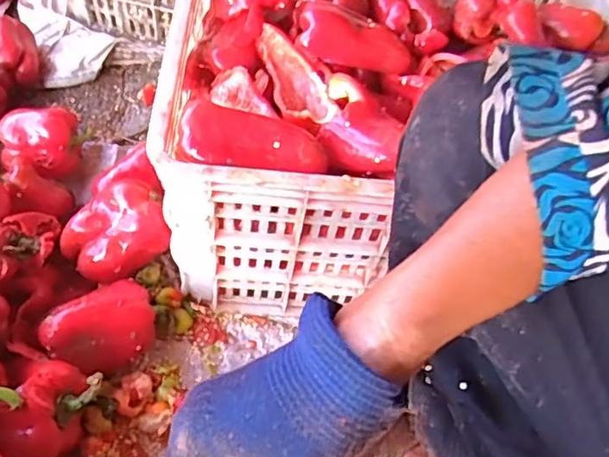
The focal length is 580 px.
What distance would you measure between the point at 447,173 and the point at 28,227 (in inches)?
19.53

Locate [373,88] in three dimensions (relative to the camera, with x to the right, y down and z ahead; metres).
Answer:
(0.071, -0.147, 0.601)

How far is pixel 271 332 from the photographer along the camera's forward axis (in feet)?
2.311

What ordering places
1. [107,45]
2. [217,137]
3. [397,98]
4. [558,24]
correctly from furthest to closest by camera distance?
[107,45], [558,24], [397,98], [217,137]

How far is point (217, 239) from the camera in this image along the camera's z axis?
0.561 m

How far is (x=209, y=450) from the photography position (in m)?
0.252

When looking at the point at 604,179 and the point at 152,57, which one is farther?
the point at 152,57

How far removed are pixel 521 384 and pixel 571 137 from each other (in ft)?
0.546

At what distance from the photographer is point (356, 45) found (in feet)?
1.878

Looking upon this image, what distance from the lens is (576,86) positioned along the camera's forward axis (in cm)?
28.9

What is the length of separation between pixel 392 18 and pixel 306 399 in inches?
19.08

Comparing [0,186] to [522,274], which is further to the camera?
[0,186]

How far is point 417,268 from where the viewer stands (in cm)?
26.6

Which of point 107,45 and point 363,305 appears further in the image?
point 107,45

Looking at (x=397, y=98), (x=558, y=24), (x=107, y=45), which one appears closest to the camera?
(x=397, y=98)

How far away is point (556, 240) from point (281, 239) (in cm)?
32.6

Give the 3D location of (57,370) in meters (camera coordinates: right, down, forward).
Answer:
(-0.237, 0.134, 0.560)

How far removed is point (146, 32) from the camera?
91.6 centimetres

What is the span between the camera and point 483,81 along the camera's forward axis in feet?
1.096

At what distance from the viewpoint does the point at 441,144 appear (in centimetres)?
34.2

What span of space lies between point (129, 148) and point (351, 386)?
0.648 m

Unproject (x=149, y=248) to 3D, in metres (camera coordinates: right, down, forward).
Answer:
(-0.179, 0.022, 0.664)

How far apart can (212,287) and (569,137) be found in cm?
46.1
